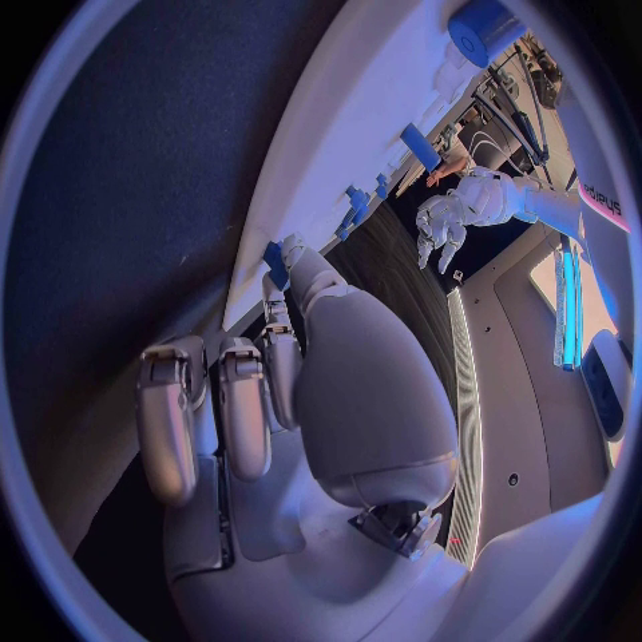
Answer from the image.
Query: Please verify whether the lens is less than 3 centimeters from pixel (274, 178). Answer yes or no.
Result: No
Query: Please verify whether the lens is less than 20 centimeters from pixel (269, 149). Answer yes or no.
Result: Yes
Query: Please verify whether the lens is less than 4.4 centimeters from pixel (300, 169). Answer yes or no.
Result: No
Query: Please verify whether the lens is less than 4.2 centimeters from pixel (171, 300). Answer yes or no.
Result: No
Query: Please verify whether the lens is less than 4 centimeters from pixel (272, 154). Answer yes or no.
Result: No
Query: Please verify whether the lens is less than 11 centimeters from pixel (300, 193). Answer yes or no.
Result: Yes
